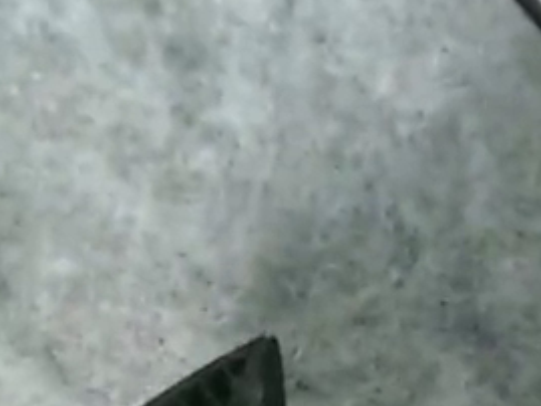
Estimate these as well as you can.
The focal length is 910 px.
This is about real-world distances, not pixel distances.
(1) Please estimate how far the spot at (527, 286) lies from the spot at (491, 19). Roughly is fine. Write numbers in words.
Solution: thirty-nine millimetres
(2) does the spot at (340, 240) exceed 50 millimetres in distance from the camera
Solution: yes
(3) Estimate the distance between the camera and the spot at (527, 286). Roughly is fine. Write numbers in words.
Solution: one hundred thirty-one millimetres
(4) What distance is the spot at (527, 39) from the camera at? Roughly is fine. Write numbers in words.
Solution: one hundred twenty-five millimetres
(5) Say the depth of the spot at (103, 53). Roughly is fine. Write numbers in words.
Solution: one hundred twenty-five millimetres
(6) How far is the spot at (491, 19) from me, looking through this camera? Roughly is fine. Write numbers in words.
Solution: one hundred twenty-four millimetres
